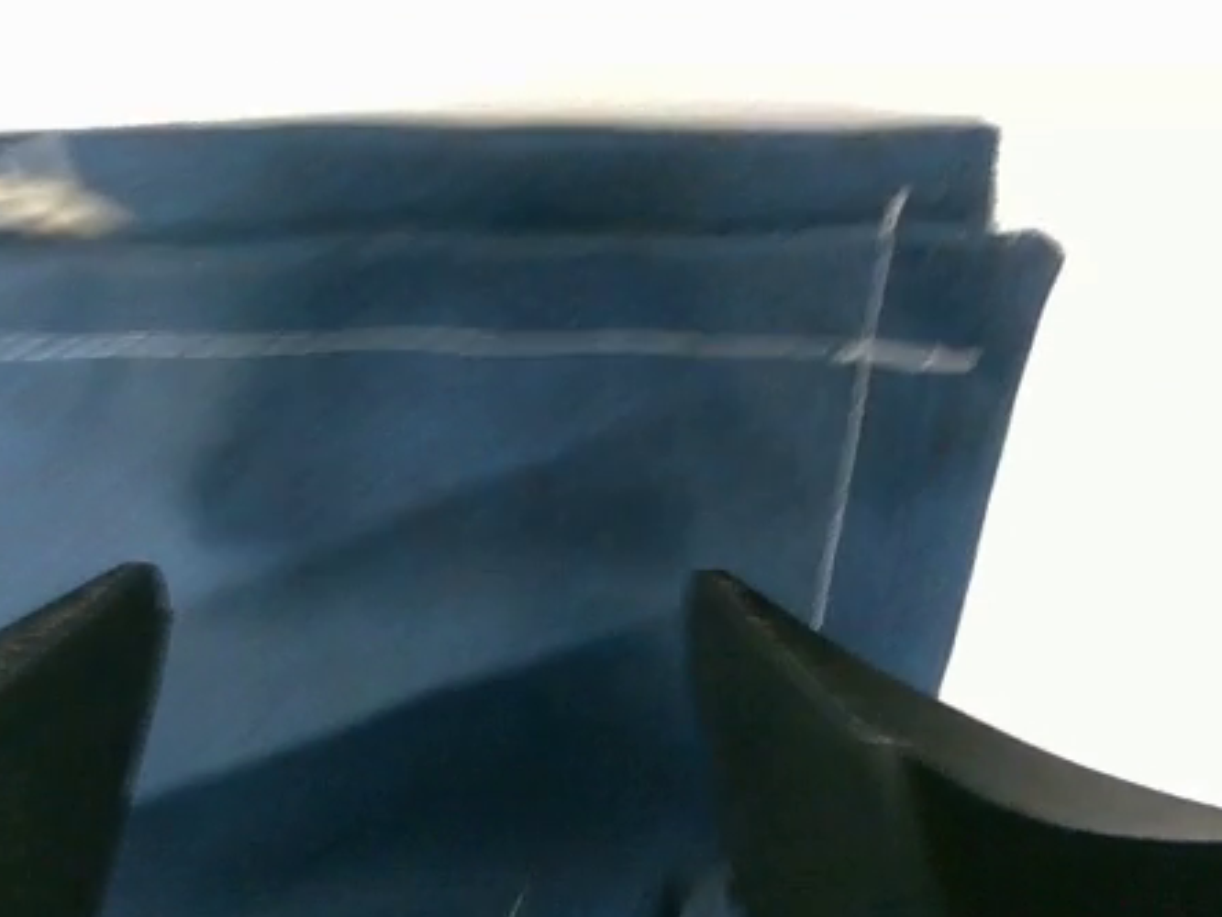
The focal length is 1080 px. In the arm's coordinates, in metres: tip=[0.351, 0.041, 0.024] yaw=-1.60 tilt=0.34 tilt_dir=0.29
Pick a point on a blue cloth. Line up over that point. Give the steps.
Blue cloth: pixel (383, 433)
Spot straight below the gripper: (422, 577)
Gap right in the image: about -0.006 m
Gap up in the image: about 0.021 m
Image right, in the arm's axes = (cos(yaw), sin(yaw)) = (cos(-1.60), sin(-1.60)) = (-0.029, -1.000)
Image up, in the arm's axes = (-sin(yaw), cos(yaw)) = (1.000, -0.029)
Move = gap right * image right + gap up * image up = -0.006 * (-0.029, -1.000) + 0.021 * (1.000, -0.029) = (0.021, 0.005) m
New position = tip + move = (0.351, 0.041) + (0.021, 0.005) = (0.372, 0.046) m
Length of the move = sqrt(0.021^2 + 0.005^2) = 0.022 m
Lined up already (within 0.02 m)? 0.022 >= 0.02, so no
